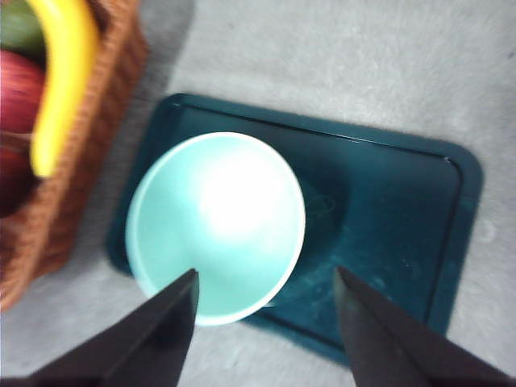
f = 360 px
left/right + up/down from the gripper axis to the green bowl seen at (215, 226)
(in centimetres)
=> Move 4.0 centimetres to the left and 5.9 centimetres down.
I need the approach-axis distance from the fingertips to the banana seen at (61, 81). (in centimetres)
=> That'd be 20.6 centimetres.
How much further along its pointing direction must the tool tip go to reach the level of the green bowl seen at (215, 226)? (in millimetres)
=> Roughly 159 millimetres ahead of the tips.
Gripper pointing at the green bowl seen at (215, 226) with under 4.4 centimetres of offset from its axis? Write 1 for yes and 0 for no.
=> 0
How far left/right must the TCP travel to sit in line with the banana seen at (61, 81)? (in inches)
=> It's 6.5 inches to the left.
